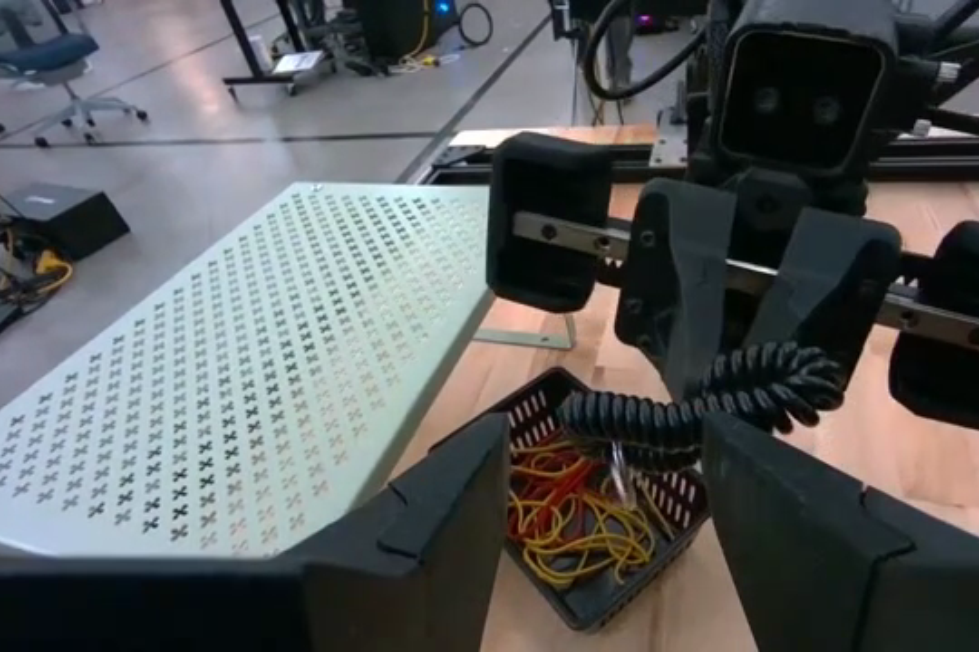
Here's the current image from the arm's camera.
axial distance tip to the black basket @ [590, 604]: 175 mm
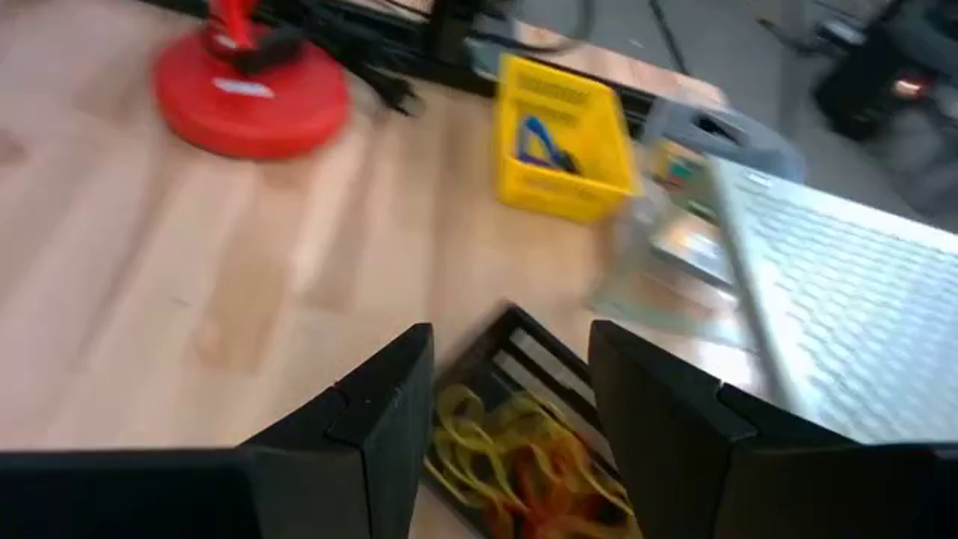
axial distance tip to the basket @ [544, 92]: 408 mm
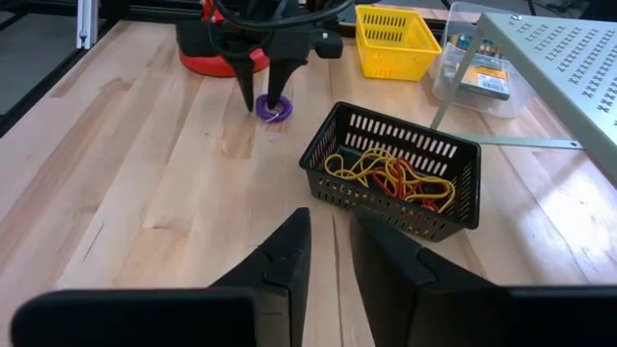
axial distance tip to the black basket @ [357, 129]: 249 mm
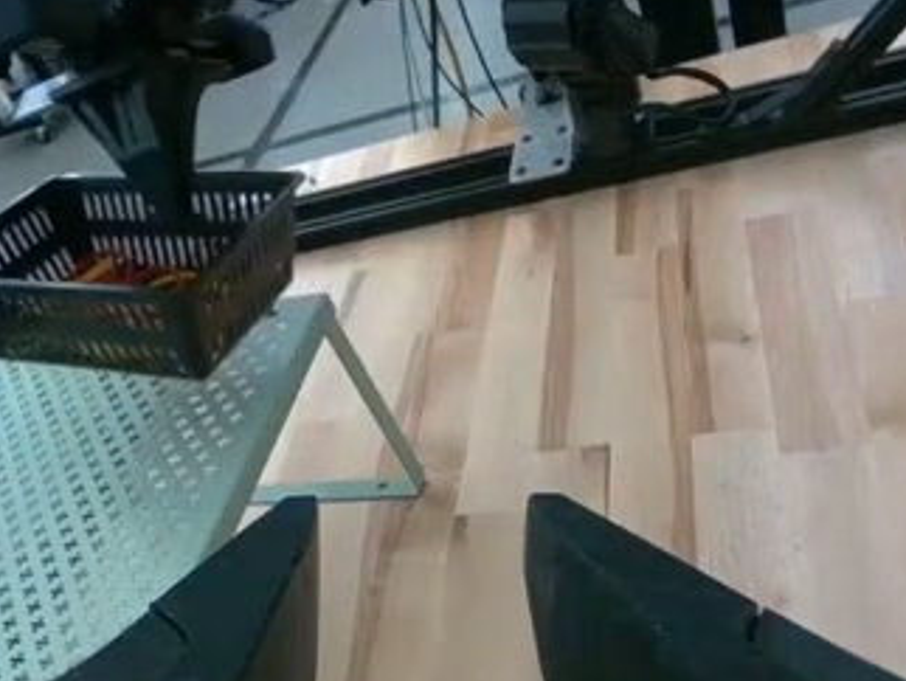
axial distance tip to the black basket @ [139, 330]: 265 mm
